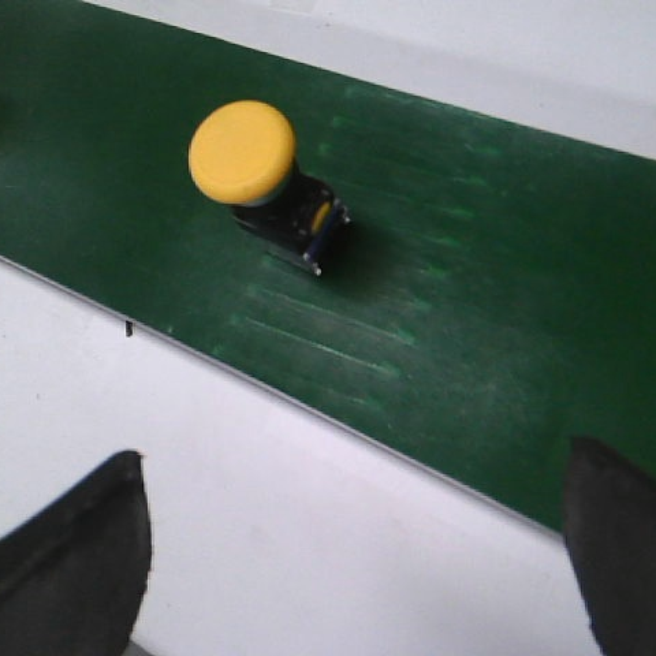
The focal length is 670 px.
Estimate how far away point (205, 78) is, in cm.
34.2
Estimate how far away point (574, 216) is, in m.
0.272
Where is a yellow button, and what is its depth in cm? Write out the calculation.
Location: (241, 153)
Edge pixels: (189, 152), (294, 152)
Size in pixels = 294 − 189 = 105 px
Actual size ≈ 3.7 cm
Distance = focal length × actual size / size in pixels = 670 × 3.7 / 105 = 23.6 cm
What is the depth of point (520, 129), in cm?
28.8
